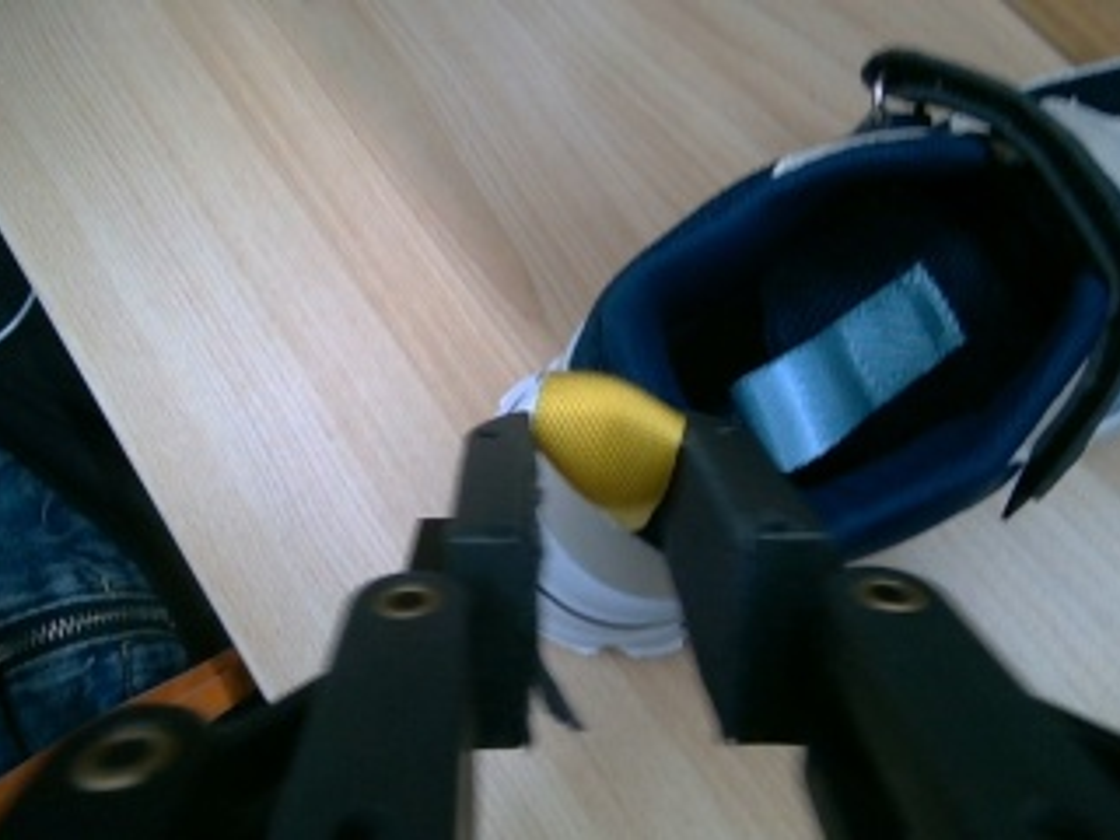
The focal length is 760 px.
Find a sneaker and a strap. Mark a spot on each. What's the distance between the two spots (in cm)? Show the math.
Sneaker: at (967, 218), depth ≈ 16.6 cm
Strap: at (911, 78), depth ≈ 15.7 cm
Gap across the image ≈ 3.2 cm
Depth gap = 16.6 - 15.7 = 0.9 cm
Distance = √(gap across the image² + depth gap²) = √(3.2² + 0.9²) = 3.3 cm
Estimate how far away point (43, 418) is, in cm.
28.3
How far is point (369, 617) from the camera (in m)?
0.067
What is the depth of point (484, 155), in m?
0.241
